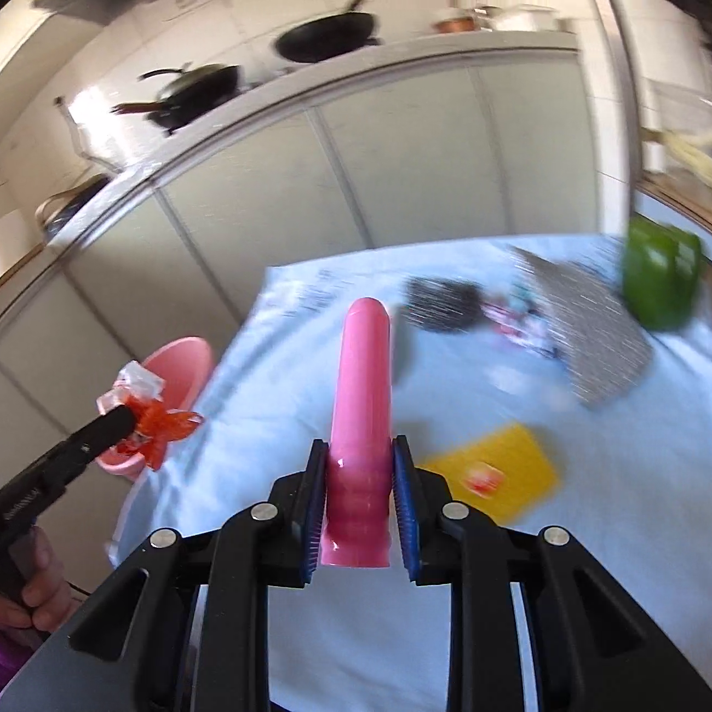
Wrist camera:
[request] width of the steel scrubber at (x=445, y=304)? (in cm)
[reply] 6.5
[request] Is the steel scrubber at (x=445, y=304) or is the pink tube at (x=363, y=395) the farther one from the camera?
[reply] steel scrubber
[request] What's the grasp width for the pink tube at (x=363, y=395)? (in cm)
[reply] 2.2
